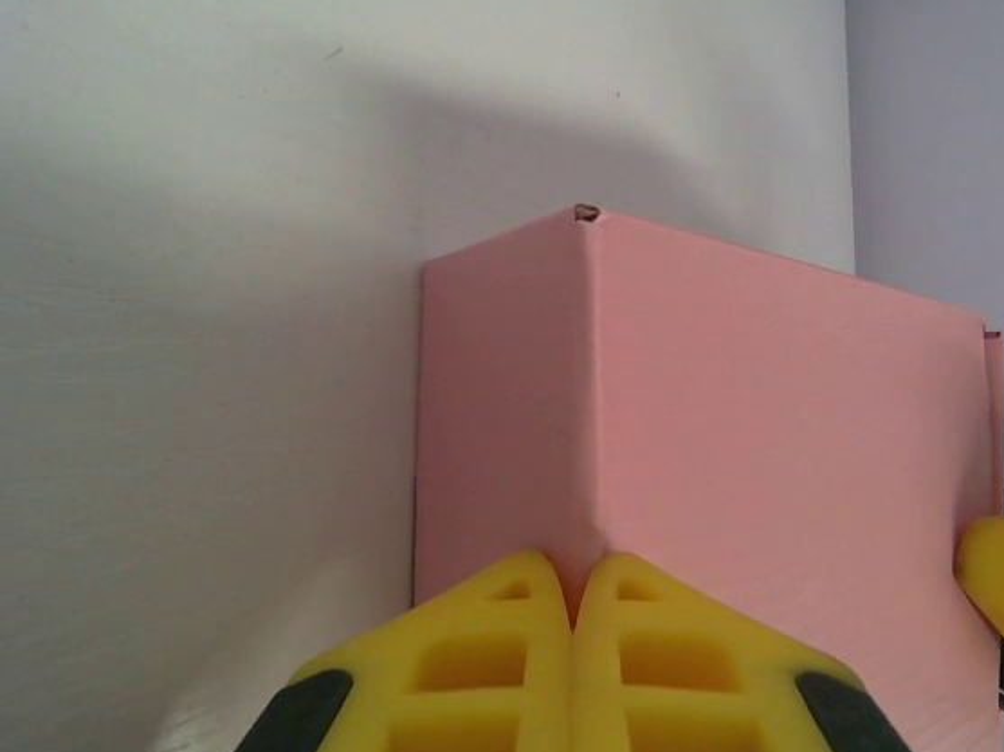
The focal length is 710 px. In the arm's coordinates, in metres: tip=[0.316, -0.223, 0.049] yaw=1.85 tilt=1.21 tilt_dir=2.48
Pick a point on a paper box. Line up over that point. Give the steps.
Paper box: at (763, 422)
Going straight down, the gripper lands at: (359, 567)
Offset right in the picture ≈ 0.036 m
Offset up in the picture ≈ 0.022 m
Picture right, in the arm's axes = (cos(yaw), sin(yaw)) = (cos(1.85), sin(1.85)) = (-0.276, 0.961)
Picture up, in the arm's axes = (-sin(yaw), cos(yaw)) = (-0.961, -0.276)
Move = offset right * picture right + offset up * picture up = 0.036 * (-0.276, 0.961) + 0.022 * (-0.961, -0.276) = (-0.031, 0.029) m
Goal = tip + move = (0.316, -0.223) + (-0.031, 0.029) = (0.285, -0.194) m
Length of the move = sqrt((-0.031)^2 + 0.029^2) = 0.042 m
Lined up already (within 0.02 m)? 0.042 >= 0.02, so no
